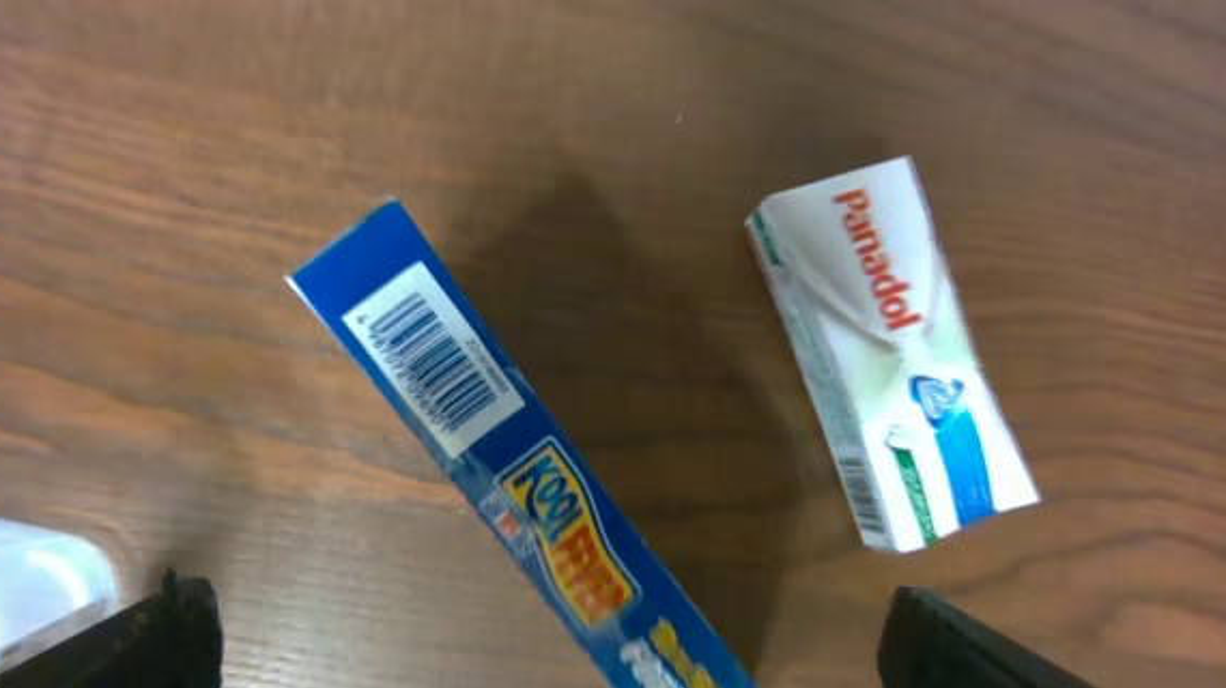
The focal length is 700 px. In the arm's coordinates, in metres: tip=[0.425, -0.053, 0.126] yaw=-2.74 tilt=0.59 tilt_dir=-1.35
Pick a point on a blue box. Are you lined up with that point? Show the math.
Blue box: at (515, 517)
Spot straight below the gripper: (501, 550)
Error right in the image ≈ -0.002 m
Error up in the image ≈ 0.015 m
Image right, in the arm's axes = (cos(yaw), sin(yaw)) = (cos(-2.74), sin(-2.74)) = (-0.920, -0.391)
Image up, in the arm's axes = (-sin(yaw), cos(yaw)) = (0.391, -0.920)
Move = error right * image right + error up * image up = -0.002 * (-0.920, -0.391) + 0.015 * (0.391, -0.920) = (0.008, -0.013) m
Target = tip + move = (0.425, -0.053) + (0.008, -0.013) = (0.433, -0.066) m
Length of the move = sqrt(0.008^2 + (-0.013)^2) = 0.015 m
Lined up (within 0.02 m)? 0.015 < 0.02, so yes
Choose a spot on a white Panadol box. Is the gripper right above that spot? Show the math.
White Panadol box: at (897, 355)
Spot straight below the gripper: (501, 550)
Error right in the image ≈ 0.121 m
Error up in the image ≈ 0.062 m
Image right, in the arm's axes = (cos(yaw), sin(yaw)) = (cos(-2.74), sin(-2.74)) = (-0.920, -0.391)
Image up, in the arm's axes = (-sin(yaw), cos(yaw)) = (0.391, -0.920)
Move = error right * image right + error up * image up = 0.121 * (-0.920, -0.391) + 0.062 * (0.391, -0.920) = (-0.087, -0.104) m
Target = tip + move = (0.425, -0.053) + (-0.087, -0.104) = (0.338, -0.157) m
Length of the move = sqrt((-0.087)^2 + (-0.104)^2) = 0.136 m
Lined up (within 0.02 m)? 0.136 >= 0.02, so no
